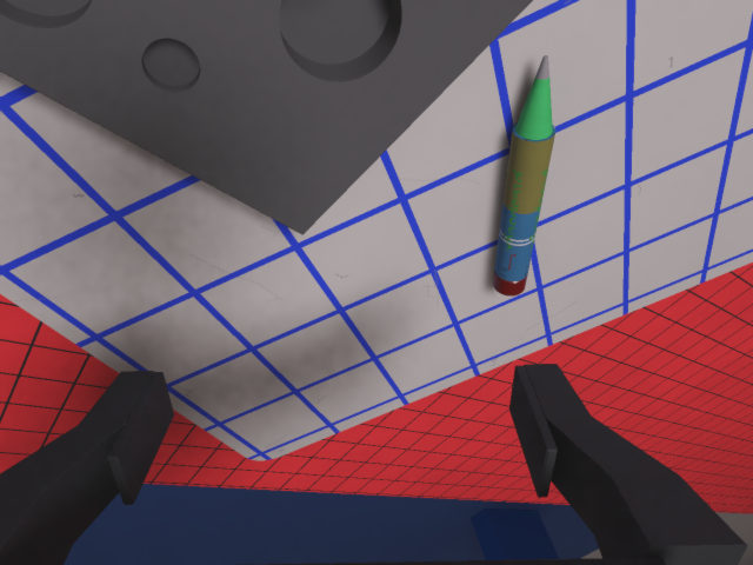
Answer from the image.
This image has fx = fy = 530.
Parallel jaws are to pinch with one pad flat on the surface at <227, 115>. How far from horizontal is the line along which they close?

90°.

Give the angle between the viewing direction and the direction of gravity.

48°.

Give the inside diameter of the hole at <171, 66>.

1.4 centimeters.

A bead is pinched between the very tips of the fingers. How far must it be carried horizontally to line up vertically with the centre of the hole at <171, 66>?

6.6 centimeters.

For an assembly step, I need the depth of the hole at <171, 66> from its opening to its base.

0.4 centimeters.

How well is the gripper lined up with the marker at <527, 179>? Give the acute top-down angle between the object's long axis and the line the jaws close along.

86°.

